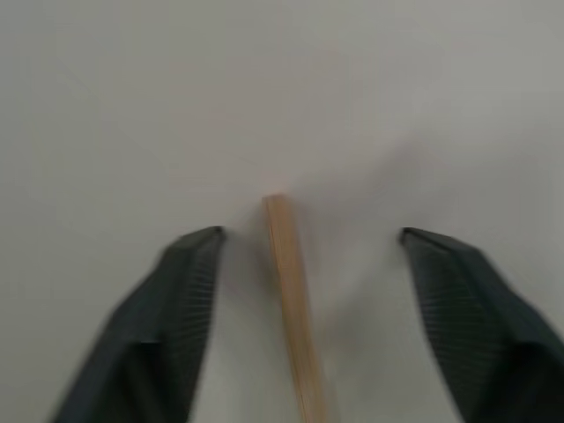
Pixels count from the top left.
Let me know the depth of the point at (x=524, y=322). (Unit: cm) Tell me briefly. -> Roughly 6.3cm.
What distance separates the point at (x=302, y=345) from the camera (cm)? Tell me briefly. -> 9.9cm.
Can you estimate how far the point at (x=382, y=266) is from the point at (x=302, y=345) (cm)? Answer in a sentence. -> That's roughly 3.4cm.
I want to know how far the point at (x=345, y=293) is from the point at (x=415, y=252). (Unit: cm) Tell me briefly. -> Roughly 2.5cm in a straight line.
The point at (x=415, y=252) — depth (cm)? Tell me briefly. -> 9.5cm, roughly.
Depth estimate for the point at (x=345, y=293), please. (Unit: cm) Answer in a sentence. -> I'd say 10.7cm.
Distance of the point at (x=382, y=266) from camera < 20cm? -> yes
